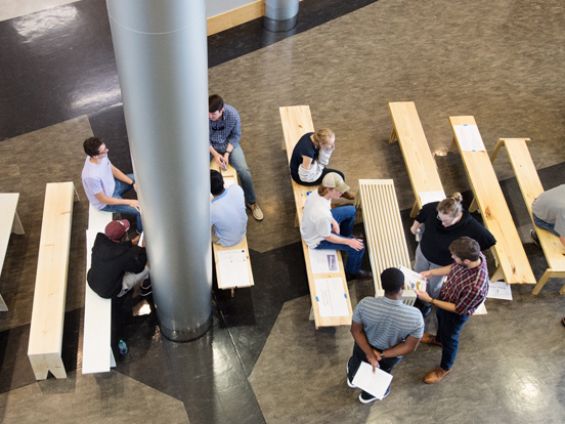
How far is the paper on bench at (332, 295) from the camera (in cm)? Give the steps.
Opposite edges: (332, 277), (332, 317)
True size: about 34.5 cm
Apparent size = 317 - 277 = 40 px
Focal length: about 620 px
Depth = focal length * true size / apparent size = 620 * 34.5 / 40 = 534.8 cm
